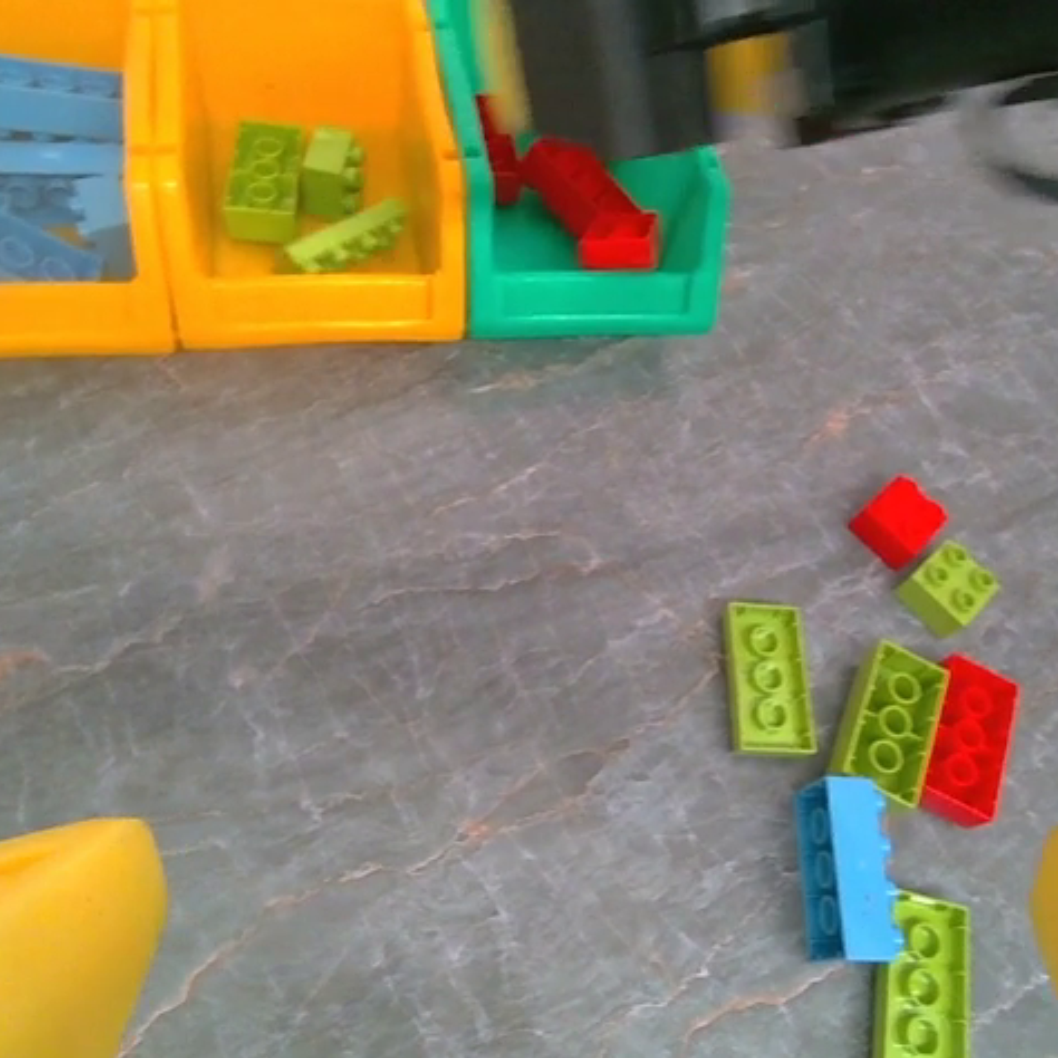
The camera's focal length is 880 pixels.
> Looking from the bottom of the picture upward, is the blue lego at (23, 94) seen earlier than the long lime green brick at (771, 715)?
no
> Drawing a vertical divider line midway between the blue lego at (23, 94) and the long lime green brick at (771, 715), which side of it is the long lime green brick at (771, 715) on, left or right?
right
